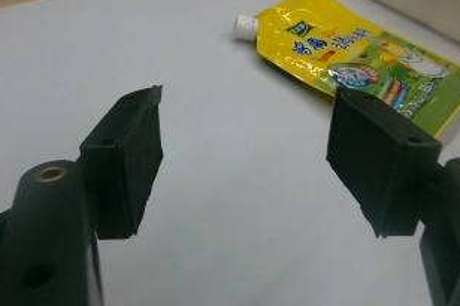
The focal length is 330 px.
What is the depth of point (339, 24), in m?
0.345
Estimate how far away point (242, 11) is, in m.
0.360
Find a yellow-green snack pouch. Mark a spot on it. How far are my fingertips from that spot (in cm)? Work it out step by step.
Where the fingertips would meet: at (239, 113), depth ≈ 10.8 cm
Yellow-green snack pouch: at (318, 41), depth ≈ 32.1 cm
Ahead = object depth - fingertip depth = 32.1 - 10.8 = 21.3 cm
Right of the fingertips ≈ 8.8 cm
Down from the fingertips ≈ -8.1 cm
Total distance = sqrt(ahead^2 + right^2 + down^2) = sqrt(21.3^2 + 8.8^2 + (-8.1)^2) = 24.4 cm
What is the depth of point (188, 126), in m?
0.238
